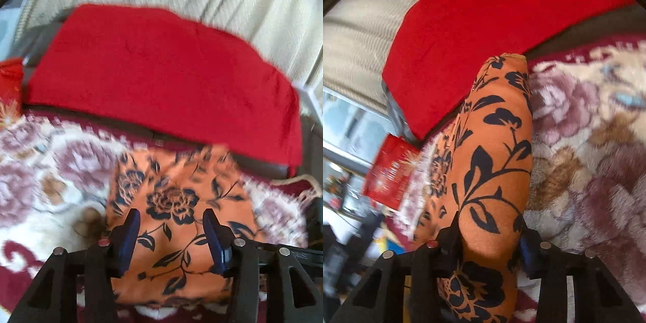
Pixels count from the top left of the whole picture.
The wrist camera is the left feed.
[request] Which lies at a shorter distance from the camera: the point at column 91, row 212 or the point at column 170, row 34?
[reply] The point at column 91, row 212.
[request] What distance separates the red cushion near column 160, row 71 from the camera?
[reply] Approx. 44.8 centimetres.
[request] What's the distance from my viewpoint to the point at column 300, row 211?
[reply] Approx. 44.0 centimetres.
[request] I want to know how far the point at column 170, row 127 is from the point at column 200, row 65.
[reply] Approx. 25.4 centimetres.
